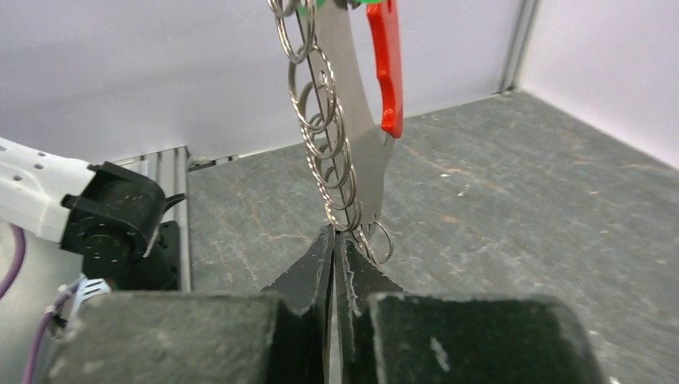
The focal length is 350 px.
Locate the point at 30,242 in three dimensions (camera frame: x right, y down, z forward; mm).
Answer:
(-421, 68, 470)

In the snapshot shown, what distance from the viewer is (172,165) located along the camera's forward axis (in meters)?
0.594

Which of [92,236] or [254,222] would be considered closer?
[92,236]

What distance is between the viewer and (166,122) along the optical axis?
0.606m

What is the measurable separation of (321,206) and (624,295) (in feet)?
1.192

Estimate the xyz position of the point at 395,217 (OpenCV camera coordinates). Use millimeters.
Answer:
(79, 33, 471)

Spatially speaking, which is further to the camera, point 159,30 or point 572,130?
point 572,130

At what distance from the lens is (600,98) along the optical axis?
624 millimetres

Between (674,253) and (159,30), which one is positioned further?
(159,30)

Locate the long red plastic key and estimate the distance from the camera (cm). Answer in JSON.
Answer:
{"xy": [388, 72], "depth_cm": 13.8}

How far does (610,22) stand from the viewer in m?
0.578

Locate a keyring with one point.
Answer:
(323,136)

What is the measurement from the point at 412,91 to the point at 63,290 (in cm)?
67.3

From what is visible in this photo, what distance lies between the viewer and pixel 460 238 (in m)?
0.437

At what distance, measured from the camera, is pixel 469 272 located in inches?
15.62

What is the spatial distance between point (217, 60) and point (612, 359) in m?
0.641

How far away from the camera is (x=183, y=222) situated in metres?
0.483

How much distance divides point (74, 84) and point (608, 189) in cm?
80.5

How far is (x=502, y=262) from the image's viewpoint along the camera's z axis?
404 mm
